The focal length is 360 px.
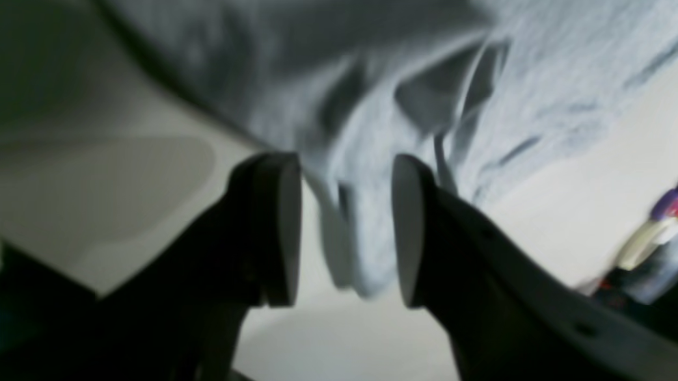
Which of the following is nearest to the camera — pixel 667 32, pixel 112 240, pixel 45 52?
pixel 45 52

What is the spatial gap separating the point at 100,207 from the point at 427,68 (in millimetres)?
152

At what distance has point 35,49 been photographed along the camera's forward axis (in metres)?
0.101

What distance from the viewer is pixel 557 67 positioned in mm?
227

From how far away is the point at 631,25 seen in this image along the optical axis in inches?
9.69

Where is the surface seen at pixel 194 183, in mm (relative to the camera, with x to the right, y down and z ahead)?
(-58, -3, 146)

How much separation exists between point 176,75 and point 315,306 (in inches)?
6.66

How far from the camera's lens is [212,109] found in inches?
5.26

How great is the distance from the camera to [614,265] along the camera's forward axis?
2.085ft

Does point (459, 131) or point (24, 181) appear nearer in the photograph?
point (24, 181)

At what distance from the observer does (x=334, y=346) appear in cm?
28.1

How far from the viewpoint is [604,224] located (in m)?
0.470

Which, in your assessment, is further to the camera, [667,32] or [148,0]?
[667,32]

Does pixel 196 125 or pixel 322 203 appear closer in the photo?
pixel 196 125

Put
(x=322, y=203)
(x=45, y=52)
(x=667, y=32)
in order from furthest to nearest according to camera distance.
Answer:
(x=667, y=32) > (x=322, y=203) > (x=45, y=52)

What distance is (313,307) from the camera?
0.781 feet

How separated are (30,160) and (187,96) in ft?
0.169

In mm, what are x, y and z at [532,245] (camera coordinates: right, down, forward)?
(206, 59, 373)

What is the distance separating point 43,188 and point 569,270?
589 millimetres

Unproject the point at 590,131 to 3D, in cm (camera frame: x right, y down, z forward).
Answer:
(20.8, -4.9, 29.1)

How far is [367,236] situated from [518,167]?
134 millimetres

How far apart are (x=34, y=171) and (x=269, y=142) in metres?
0.079

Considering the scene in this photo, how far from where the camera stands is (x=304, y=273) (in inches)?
8.39
